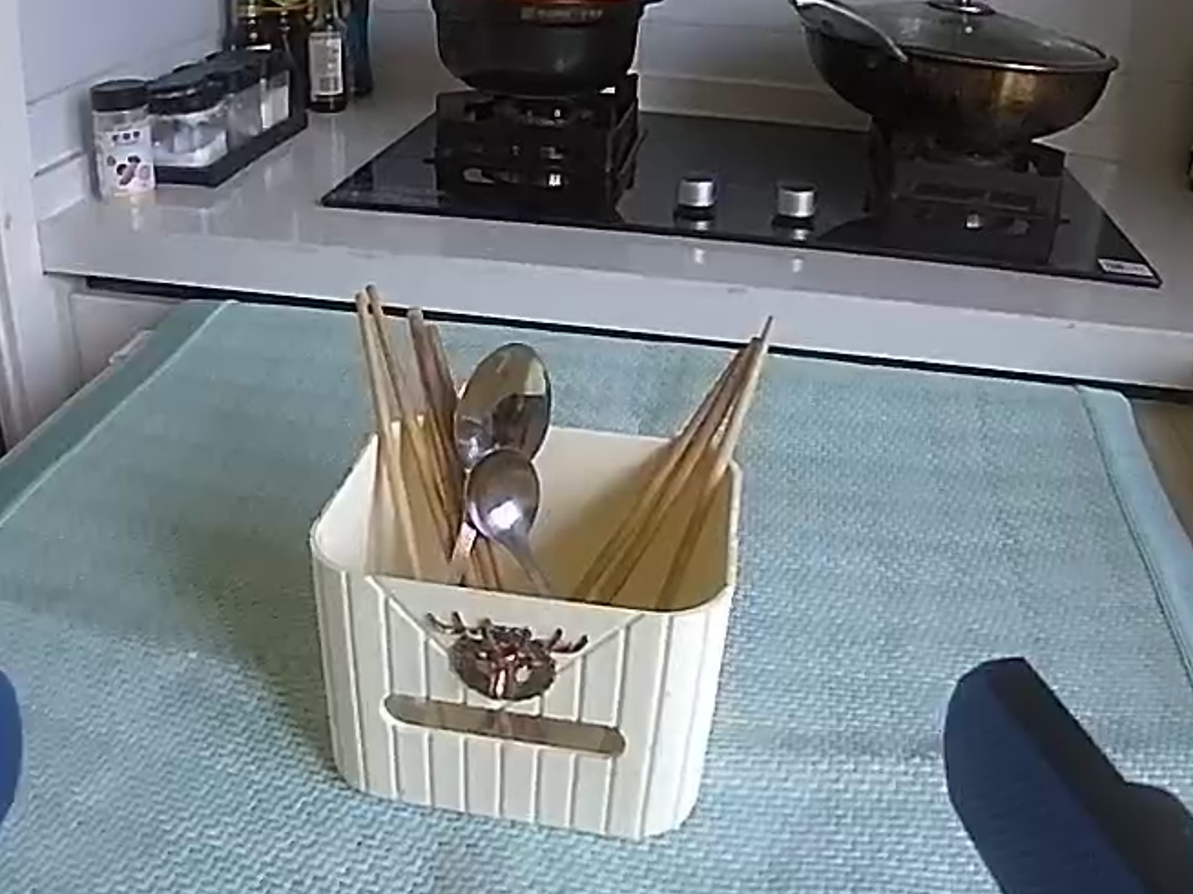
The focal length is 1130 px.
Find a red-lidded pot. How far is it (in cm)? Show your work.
Position in the image: (542, 24)
Edges: (436, 18), (639, 18)
Apparent size = 639 - 436 = 203 px
Physical size ≈ 19.8 cm
Distance from the camera = focal length * physical size / apparent size = 1130 * 19.8 / 203 = 110.2 cm
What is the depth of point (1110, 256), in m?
0.884
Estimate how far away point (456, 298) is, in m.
0.889
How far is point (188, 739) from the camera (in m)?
0.485
